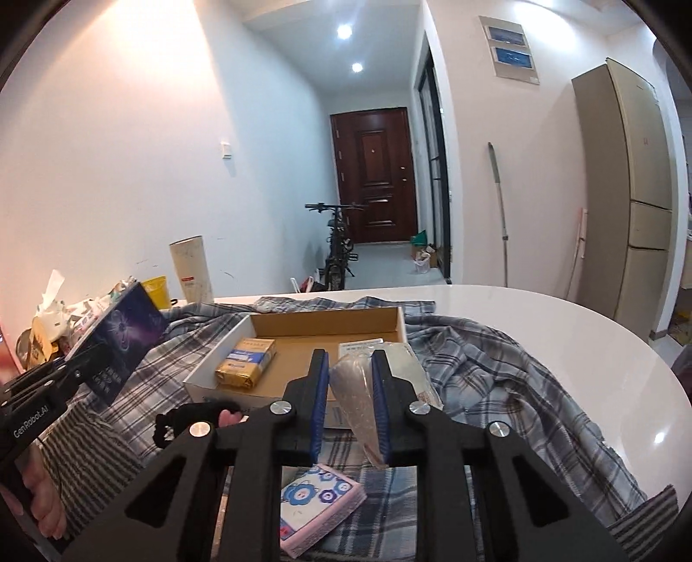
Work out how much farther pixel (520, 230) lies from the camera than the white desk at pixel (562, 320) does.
about 0.96 metres
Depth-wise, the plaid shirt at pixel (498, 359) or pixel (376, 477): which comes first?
pixel (376, 477)
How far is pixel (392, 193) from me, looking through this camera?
about 3.91 metres
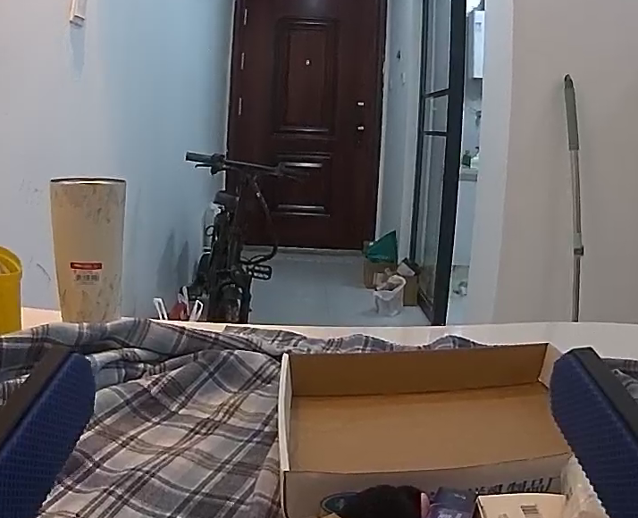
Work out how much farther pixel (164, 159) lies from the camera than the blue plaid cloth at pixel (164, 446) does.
about 2.04 metres
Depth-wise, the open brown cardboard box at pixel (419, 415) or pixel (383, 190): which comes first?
the open brown cardboard box at pixel (419, 415)
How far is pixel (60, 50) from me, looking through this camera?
about 1.20 metres
